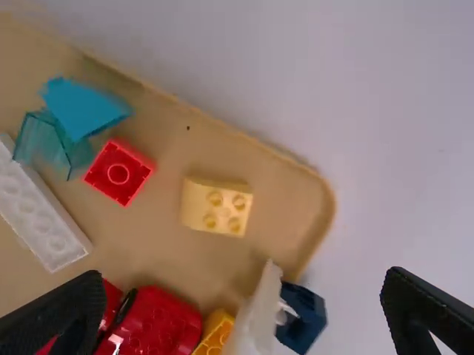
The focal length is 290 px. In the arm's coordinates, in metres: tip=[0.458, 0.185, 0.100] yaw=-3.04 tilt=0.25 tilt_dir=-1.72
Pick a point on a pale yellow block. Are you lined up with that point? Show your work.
Pale yellow block: at (216, 208)
Spot straight below the gripper: (234, 198)
Offset right in the picture ≈ -0.012 m
Offset up in the picture ≈ -0.006 m
Picture right, in the arm's axes = (cos(yaw), sin(yaw)) = (cos(-3.04), sin(-3.04)) = (-0.995, -0.101)
Picture up, in the arm's axes = (-sin(yaw), cos(yaw)) = (0.101, -0.995)
Move = offset right · picture right + offset up · picture up = -0.012 · (-0.995, -0.101) + (-0.006) · (0.101, -0.995) = (0.011, 0.007) m
Target = tip + move = (0.458, 0.185) + (0.011, 0.007) = (0.469, 0.192) m
Distance to move = √(0.011² + 0.007²) = 0.013 m
Lined up (within 0.02 m)? 0.013 < 0.02, so yes
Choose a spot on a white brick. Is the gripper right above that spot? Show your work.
White brick: at (41, 214)
Spot straight below the gripper: (234, 198)
Offset right in the picture ≈ -0.133 m
Offset up in the picture ≈ -0.011 m
Picture right, in the arm's axes = (cos(yaw), sin(yaw)) = (cos(-3.04), sin(-3.04)) = (-0.995, -0.101)
Picture up, in the arm's axes = (-sin(yaw), cos(yaw)) = (0.101, -0.995)
Move = offset right · picture right + offset up · picture up = -0.133 · (-0.995, -0.101) + (-0.011) · (0.101, -0.995) = (0.131, 0.024) m
Target = tip + move = (0.458, 0.185) + (0.131, 0.024) = (0.589, 0.209) m
Distance to move = √(0.131² + 0.024²) = 0.133 m
Lined up (within 0.02 m)? 0.133 ≥ 0.02, so no
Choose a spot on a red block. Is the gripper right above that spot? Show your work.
Red block: at (120, 172)
Spot straight below the gripper: (234, 198)
Offset right in the picture ≈ -0.072 m
Offset up in the picture ≈ 0.020 m
Picture right, in the arm's axes = (cos(yaw), sin(yaw)) = (cos(-3.04), sin(-3.04)) = (-0.995, -0.101)
Picture up, in the arm's axes = (-sin(yaw), cos(yaw)) = (0.101, -0.995)
Move = offset right · picture right + offset up · picture up = -0.072 · (-0.995, -0.101) + 0.020 · (0.101, -0.995) = (0.074, -0.013) m
Target = tip + move = (0.458, 0.185) + (0.074, -0.013) = (0.532, 0.172) m
Distance to move = √(0.074² + (-0.013)²) = 0.075 m
Lined up (within 0.02 m)? 0.075 ≥ 0.02, so no
